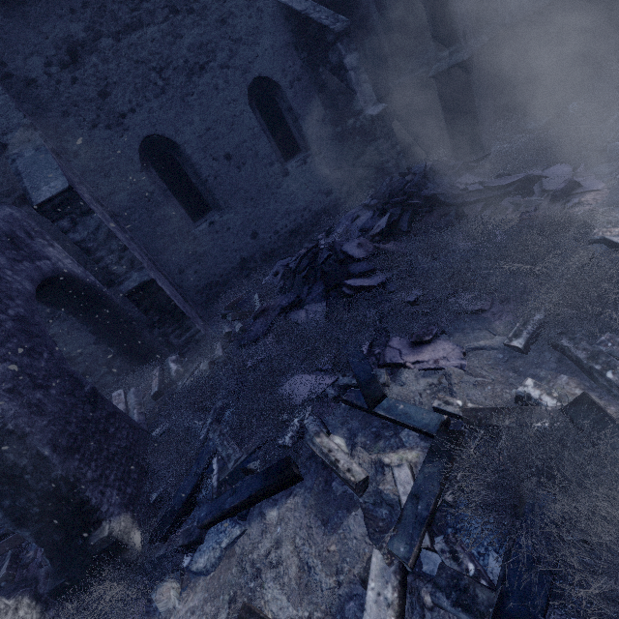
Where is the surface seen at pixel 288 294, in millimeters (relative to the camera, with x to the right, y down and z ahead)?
(-407, -293, 6059)

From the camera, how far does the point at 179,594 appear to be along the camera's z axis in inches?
122

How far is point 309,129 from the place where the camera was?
8125 millimetres

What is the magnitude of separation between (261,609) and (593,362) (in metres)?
3.59

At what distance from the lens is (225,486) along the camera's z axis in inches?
145

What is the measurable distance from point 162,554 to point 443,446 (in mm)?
3215

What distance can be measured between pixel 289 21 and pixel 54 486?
9.52 metres

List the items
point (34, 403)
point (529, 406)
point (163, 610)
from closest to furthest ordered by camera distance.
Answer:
point (529, 406), point (163, 610), point (34, 403)

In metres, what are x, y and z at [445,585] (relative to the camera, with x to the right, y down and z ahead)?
(0.92, 1.87, 2.10)

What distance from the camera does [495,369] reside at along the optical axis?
128 inches

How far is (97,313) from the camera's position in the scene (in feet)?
22.4

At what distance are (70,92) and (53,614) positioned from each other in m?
8.17

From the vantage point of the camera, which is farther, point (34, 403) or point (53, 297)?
point (53, 297)

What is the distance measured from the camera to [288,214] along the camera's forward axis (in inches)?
336

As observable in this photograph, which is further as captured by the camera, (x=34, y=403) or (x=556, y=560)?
(x=34, y=403)

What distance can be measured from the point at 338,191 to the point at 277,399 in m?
6.85

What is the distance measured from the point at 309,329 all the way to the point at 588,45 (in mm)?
7898

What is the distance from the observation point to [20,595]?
3174mm

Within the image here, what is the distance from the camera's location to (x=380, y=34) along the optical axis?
8219 millimetres

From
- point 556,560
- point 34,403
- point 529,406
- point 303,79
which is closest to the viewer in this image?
point 556,560

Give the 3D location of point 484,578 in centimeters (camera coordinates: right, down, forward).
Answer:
(116, 180, 206)

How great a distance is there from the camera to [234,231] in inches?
317

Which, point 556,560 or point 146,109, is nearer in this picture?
point 556,560
